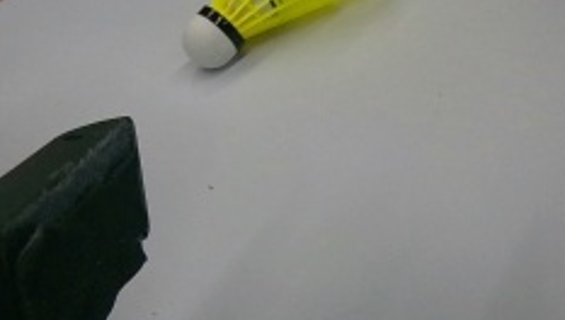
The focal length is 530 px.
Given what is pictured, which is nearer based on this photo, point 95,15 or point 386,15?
point 386,15

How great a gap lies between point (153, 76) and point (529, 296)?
0.211 m

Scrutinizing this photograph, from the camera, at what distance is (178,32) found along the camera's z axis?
310 mm

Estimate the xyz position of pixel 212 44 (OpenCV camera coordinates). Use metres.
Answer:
(-0.033, -0.056, 0.259)

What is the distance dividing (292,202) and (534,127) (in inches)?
3.73

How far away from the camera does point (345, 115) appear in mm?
220

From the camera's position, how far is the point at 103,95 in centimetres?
27.8

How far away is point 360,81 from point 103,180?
16.8 cm

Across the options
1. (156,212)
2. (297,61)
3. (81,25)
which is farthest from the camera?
(81,25)

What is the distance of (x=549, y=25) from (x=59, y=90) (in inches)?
9.85

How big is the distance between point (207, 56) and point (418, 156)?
0.122 m

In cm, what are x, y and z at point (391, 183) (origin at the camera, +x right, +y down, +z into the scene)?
(4.0, 0.8, 18.6)

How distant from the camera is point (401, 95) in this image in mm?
220

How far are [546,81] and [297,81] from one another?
0.358 feet

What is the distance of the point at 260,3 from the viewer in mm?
260

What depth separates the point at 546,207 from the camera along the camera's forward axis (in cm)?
16.2

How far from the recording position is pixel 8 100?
29.9 centimetres

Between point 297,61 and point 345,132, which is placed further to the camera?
point 297,61

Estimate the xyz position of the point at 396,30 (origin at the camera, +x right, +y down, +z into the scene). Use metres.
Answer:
(0.057, -0.065, 0.258)

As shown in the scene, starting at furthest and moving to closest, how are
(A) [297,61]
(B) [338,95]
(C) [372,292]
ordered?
(A) [297,61], (B) [338,95], (C) [372,292]

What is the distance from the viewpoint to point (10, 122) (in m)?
0.280

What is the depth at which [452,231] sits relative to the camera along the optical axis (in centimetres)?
16.5

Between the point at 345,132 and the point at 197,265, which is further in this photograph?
the point at 345,132
